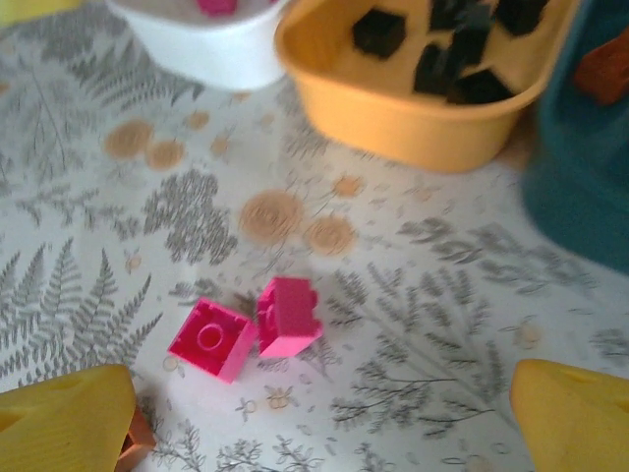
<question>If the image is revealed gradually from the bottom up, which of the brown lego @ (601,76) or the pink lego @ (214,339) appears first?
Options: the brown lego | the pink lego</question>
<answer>the pink lego</answer>
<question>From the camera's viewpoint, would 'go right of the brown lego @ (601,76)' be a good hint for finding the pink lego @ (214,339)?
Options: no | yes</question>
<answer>no</answer>
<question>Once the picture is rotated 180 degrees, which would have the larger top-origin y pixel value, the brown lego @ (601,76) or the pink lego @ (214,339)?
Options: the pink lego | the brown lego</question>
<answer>the brown lego</answer>
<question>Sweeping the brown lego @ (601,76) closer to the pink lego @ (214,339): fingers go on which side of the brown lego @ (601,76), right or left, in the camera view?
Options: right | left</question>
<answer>right</answer>
